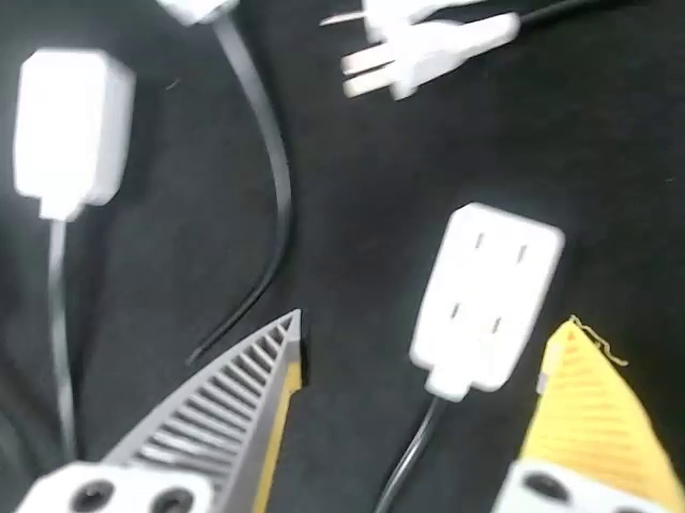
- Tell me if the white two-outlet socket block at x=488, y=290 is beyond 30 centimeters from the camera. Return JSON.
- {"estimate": false}
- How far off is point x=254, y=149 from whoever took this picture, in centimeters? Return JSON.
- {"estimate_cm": 18.9}
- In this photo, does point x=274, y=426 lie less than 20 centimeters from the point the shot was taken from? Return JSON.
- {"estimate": true}
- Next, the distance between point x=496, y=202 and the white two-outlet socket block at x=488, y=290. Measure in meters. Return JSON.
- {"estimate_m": 0.032}
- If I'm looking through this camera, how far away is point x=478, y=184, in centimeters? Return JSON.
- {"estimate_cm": 16.9}
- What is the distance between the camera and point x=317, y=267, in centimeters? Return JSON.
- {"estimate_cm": 17.8}
